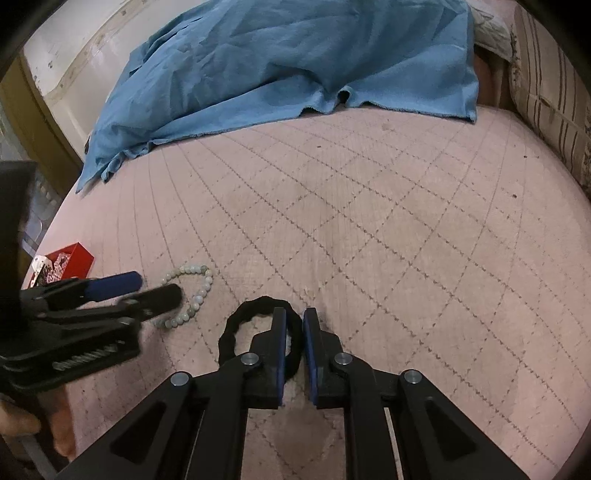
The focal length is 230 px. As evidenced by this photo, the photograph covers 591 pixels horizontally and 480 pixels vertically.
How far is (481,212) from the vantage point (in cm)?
13.3

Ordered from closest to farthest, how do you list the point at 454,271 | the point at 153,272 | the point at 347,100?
the point at 454,271 < the point at 153,272 < the point at 347,100

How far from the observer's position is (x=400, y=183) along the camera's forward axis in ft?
0.557

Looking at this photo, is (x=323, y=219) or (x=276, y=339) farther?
(x=323, y=219)

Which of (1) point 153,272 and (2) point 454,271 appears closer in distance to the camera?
(2) point 454,271

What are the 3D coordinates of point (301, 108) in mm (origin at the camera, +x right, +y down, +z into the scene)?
(14, -220, 290)

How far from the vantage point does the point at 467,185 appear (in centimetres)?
15.1

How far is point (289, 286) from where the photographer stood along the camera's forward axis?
14.5 centimetres

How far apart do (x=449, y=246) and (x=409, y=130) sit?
0.172 m

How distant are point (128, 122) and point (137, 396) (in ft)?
1.785

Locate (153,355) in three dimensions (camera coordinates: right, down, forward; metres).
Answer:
(-0.104, 0.076, 0.135)

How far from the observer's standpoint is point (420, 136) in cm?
20.4

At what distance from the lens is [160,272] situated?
0.180 metres

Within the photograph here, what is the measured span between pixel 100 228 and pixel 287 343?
1.149 feet

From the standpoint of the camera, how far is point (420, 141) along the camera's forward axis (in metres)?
0.199

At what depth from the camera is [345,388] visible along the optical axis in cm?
6.8

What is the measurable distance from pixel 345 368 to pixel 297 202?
0.460ft
